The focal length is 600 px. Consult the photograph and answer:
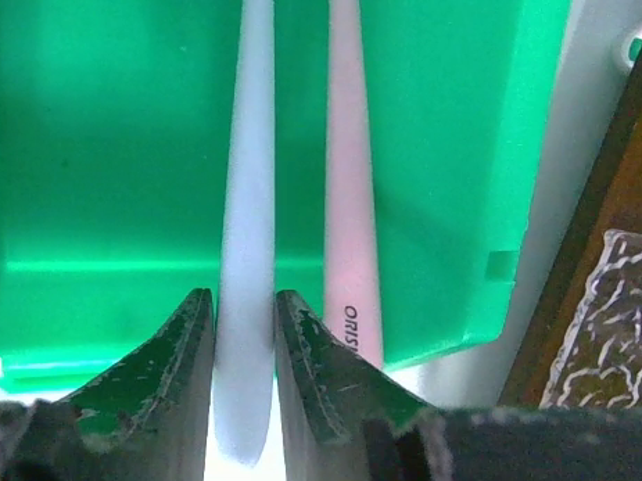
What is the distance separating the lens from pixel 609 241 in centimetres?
19.2

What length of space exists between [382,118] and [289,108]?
3.0cm

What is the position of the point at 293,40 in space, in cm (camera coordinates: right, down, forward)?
(-0.8, -5.5, 16.4)

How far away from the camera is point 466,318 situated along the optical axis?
126mm

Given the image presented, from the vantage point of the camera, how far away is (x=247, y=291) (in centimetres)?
13.5

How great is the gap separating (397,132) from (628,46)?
9.7cm

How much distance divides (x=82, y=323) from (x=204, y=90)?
0.07 meters

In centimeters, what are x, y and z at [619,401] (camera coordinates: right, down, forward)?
(9.8, 5.4, 21.3)

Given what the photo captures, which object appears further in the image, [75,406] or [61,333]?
[61,333]

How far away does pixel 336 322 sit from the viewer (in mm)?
148

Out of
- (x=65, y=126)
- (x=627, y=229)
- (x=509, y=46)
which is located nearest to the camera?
(x=509, y=46)

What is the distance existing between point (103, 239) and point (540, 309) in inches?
5.60

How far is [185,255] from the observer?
17.6 centimetres

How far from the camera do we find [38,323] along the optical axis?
0.14 meters

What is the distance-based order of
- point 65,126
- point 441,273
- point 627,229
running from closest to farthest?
point 441,273, point 65,126, point 627,229

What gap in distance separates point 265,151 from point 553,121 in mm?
114

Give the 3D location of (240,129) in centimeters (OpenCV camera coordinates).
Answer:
(-1.9, -2.6, 13.8)

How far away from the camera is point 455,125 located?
12.5cm

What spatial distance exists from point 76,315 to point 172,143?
5.5 cm

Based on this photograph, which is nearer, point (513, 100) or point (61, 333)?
point (513, 100)

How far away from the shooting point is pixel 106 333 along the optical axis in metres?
0.14

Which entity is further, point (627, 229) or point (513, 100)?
point (627, 229)

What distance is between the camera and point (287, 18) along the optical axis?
0.16 m
